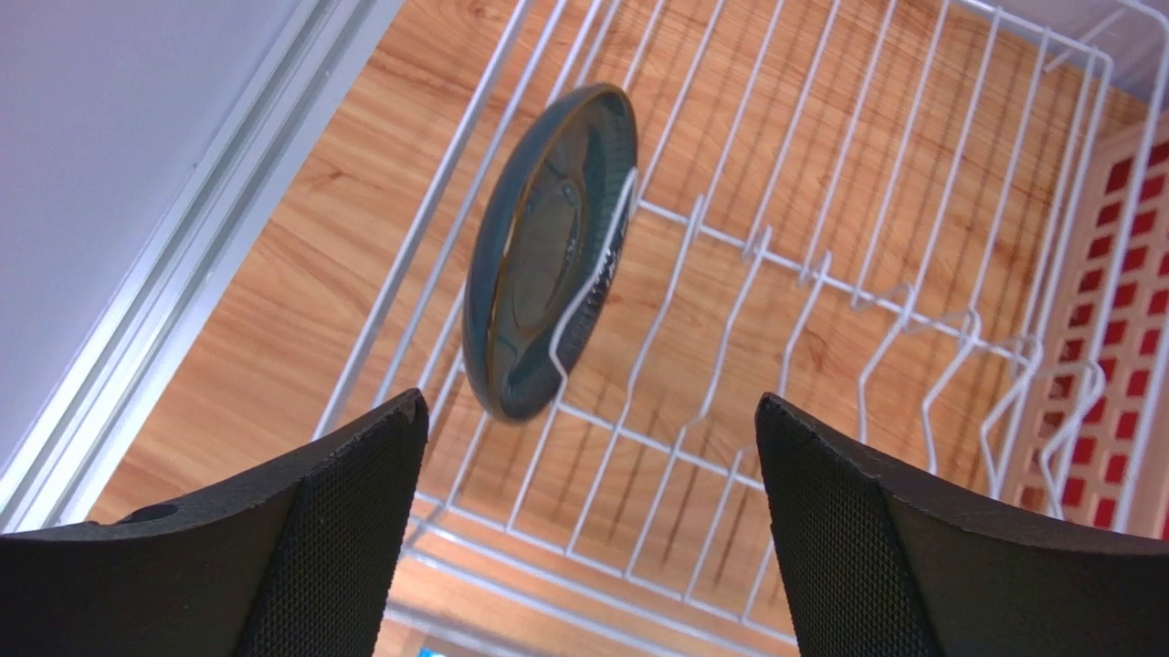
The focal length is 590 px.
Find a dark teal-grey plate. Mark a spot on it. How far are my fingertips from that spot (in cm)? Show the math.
Where the fingertips would meet: at (589, 409), depth ~ 14.9 cm
Dark teal-grey plate: at (550, 213), depth ~ 21.0 cm
Forward = object depth - fingertip depth = 21.0 - 14.9 = 6.1 cm
Right of the fingertips ~ -1.4 cm
Down from the fingertips ~ -6.2 cm
Distance = sqrt(forward**2 + right**2 + down**2) = sqrt(6.1**2 + (-1.4)**2 + (-6.2)**2) = 8.8 cm
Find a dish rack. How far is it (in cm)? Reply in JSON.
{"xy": [793, 290], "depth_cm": 32.5}
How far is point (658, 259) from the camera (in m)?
0.319
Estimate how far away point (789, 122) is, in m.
0.337
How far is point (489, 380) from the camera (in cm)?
20.0
